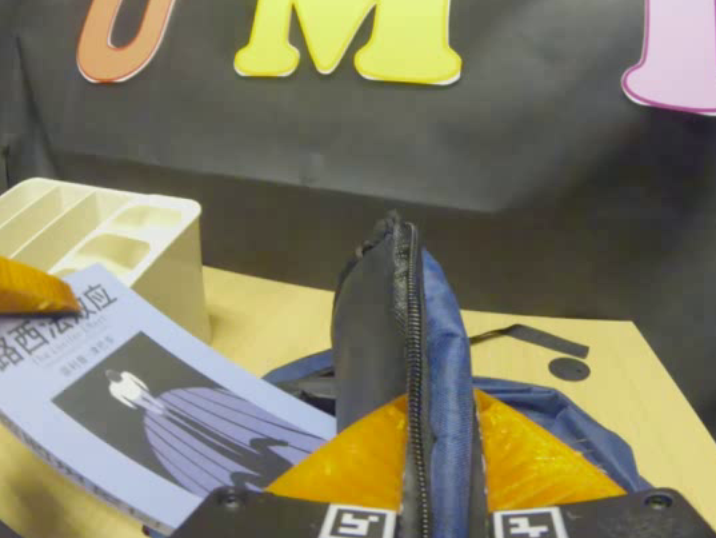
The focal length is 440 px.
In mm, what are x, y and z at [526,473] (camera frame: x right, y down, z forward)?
(36, 55, 86)

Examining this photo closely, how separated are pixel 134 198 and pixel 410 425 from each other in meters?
0.50

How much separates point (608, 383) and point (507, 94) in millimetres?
437

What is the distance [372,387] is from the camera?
0.15 metres

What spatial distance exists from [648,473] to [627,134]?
45.5 cm

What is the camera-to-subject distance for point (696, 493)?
0.871 feet

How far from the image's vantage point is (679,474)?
295 millimetres

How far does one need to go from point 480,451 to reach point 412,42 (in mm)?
575

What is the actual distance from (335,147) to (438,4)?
269mm

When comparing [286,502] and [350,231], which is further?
[350,231]

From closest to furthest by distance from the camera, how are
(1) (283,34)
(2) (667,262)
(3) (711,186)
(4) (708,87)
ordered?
(4) (708,87), (3) (711,186), (2) (667,262), (1) (283,34)

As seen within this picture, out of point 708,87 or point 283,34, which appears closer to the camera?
point 708,87

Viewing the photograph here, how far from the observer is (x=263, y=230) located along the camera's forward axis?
2.246 feet

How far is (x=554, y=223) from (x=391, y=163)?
0.24m

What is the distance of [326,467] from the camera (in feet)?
0.32

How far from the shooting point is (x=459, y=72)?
1.666 ft

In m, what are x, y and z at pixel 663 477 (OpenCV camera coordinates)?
(0.276, 0.239, 0.299)

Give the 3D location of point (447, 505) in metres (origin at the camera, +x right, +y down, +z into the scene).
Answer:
(0.017, 0.060, 0.082)

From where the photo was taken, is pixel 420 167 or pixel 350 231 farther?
pixel 350 231

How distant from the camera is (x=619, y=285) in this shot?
0.55 m

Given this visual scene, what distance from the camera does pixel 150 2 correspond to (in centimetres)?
62.4

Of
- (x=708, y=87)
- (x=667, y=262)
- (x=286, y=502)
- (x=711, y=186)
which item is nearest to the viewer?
(x=286, y=502)

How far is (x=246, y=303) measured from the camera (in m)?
0.64
